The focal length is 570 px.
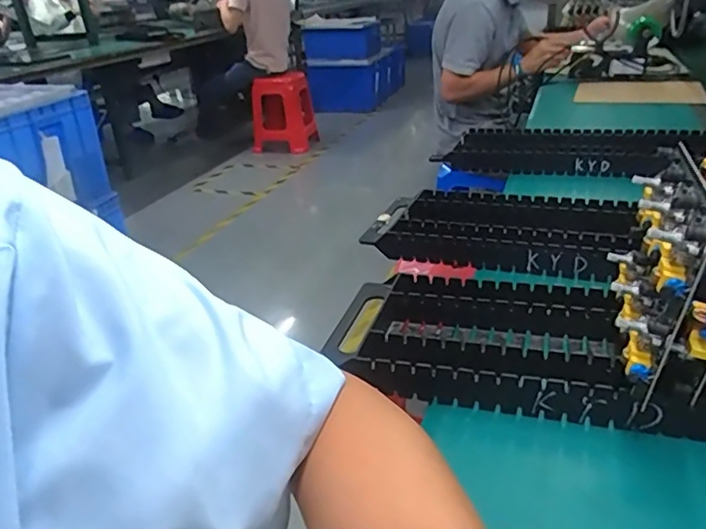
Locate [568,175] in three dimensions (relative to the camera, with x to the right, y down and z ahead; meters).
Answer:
(0.311, -0.129, 0.812)

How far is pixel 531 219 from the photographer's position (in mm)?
627

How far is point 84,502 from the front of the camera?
0.250 meters

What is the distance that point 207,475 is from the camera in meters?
0.276

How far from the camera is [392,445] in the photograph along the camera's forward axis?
0.996ft

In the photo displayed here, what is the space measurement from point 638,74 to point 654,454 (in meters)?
1.215

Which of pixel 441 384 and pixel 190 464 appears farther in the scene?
pixel 441 384

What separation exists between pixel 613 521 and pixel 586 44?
50.81 inches

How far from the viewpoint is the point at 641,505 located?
334 millimetres

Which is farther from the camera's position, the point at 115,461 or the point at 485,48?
the point at 485,48

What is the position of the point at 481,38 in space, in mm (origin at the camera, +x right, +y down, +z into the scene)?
(363, -640, 1596)

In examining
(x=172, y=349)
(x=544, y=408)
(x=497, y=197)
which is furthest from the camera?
(x=497, y=197)

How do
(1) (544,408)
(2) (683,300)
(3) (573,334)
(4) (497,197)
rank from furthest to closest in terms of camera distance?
(4) (497,197) > (3) (573,334) > (1) (544,408) > (2) (683,300)

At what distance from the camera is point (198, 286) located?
31.3 cm

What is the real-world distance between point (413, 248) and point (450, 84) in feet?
3.895

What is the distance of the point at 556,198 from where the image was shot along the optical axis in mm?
664

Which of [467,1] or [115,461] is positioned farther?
[467,1]

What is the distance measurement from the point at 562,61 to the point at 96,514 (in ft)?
5.278

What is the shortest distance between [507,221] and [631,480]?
326mm

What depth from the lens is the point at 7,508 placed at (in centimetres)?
22.7

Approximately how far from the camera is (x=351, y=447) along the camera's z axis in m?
0.308

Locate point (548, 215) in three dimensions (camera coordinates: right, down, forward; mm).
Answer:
(220, -55, 636)

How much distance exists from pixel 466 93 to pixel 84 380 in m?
1.573
